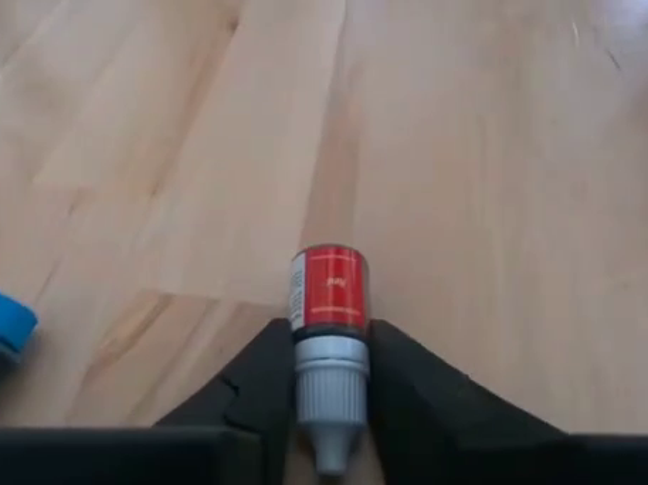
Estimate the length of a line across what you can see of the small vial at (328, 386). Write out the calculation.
Actual size: about 4.8 cm
Opposite edges: (328, 246), (328, 475)
Apparent size = 475 - 246 = 229 px
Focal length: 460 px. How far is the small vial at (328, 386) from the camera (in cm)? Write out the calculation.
Depth = focal length * actual size / apparent size = 460 * 4.8 / 229 = 9.6 cm
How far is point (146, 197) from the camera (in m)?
0.139
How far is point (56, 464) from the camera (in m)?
0.034
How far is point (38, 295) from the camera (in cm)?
12.1
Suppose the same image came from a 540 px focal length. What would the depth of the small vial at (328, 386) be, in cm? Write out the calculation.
Depth = focal length * actual size / apparent size = 540 * 4.8 / 229 = 11.3 cm
